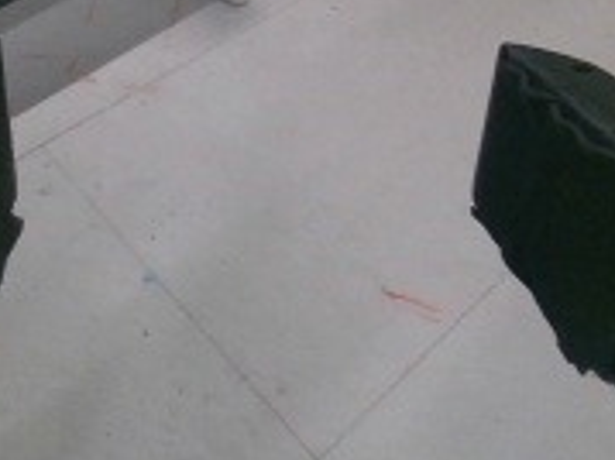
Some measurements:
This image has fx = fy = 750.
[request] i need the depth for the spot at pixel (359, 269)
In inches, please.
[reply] I'd estimate 6.8 inches.
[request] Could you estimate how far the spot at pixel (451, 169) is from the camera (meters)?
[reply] Roughly 0.193 meters.
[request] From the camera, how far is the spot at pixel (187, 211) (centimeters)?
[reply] Close to 16.9 centimeters.
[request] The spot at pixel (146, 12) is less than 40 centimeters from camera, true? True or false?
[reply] true
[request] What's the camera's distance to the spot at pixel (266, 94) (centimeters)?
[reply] About 19.3 centimeters from the camera.
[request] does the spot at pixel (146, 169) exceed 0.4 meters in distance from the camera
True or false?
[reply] false
